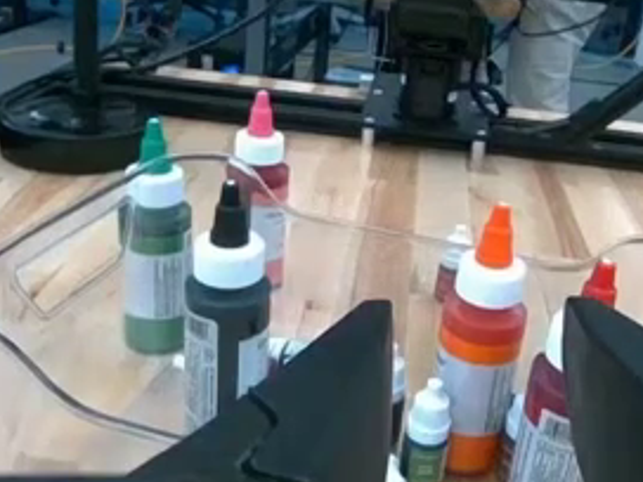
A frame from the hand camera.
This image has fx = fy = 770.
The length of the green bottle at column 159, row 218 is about twelve centimetres.
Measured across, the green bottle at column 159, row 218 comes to three centimetres.
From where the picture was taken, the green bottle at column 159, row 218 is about thirty-seven centimetres away.
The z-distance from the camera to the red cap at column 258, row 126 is forty-four centimetres.
